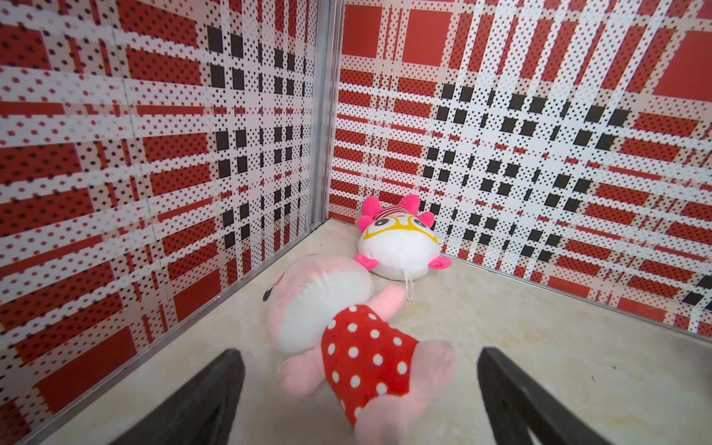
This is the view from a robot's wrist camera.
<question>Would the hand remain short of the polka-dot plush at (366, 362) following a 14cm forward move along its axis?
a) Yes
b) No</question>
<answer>b</answer>
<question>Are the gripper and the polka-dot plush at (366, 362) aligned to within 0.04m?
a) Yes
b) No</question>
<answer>b</answer>
